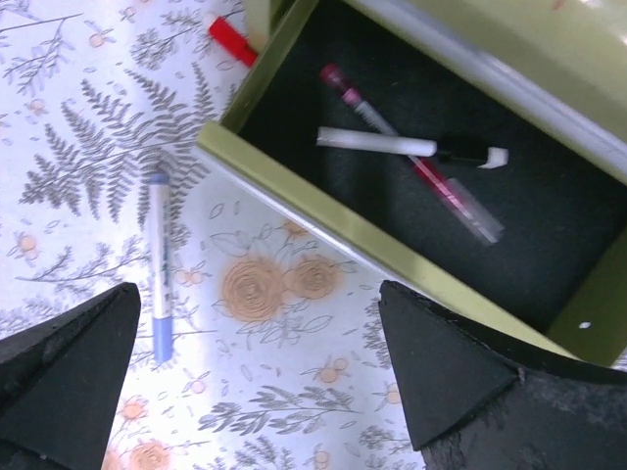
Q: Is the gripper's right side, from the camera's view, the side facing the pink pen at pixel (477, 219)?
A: yes
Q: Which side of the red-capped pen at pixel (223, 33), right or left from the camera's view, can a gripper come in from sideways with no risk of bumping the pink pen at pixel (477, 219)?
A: left
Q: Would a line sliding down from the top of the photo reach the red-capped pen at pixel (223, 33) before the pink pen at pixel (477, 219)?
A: yes
